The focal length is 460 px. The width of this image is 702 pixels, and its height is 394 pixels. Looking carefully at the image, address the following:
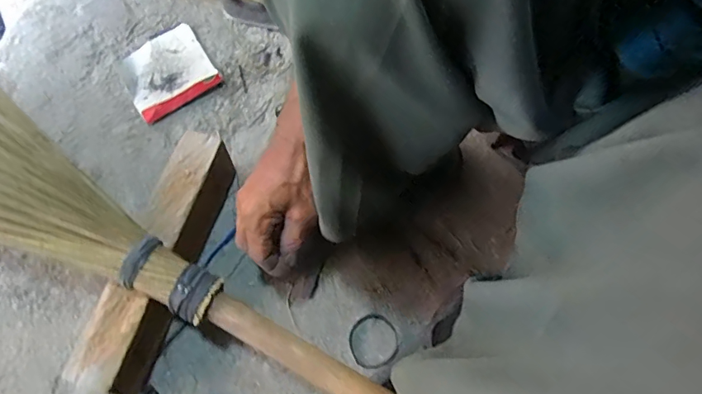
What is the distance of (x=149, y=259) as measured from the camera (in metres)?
0.444

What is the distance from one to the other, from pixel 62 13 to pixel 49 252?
48.4 centimetres

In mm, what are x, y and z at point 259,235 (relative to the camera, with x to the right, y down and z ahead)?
(-85, 36, 423)

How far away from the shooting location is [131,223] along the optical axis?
0.460m

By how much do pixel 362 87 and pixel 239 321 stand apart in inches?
11.77

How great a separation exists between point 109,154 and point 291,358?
418 millimetres

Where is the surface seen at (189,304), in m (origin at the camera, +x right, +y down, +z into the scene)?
(-0.157, 0.104, 0.436)

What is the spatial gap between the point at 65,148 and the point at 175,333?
31.9 centimetres

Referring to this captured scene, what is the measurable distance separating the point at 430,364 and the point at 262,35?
0.589 m

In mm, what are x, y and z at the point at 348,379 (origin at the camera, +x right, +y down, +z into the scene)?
(-4, 176, 447)

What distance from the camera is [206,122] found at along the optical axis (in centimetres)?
66.1

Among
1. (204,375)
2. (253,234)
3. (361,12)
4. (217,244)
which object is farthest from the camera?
(217,244)

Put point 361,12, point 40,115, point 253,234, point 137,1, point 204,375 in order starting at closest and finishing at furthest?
point 361,12
point 253,234
point 204,375
point 40,115
point 137,1

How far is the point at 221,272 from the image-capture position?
1.880 ft

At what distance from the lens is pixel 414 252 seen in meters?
0.591

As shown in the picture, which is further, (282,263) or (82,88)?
(82,88)

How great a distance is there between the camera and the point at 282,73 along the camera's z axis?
2.280ft

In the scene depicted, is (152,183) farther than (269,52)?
No

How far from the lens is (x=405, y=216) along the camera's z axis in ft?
1.971

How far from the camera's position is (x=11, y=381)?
1.730 feet

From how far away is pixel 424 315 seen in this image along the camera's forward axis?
0.565 m

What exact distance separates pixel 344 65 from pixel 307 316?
404 millimetres
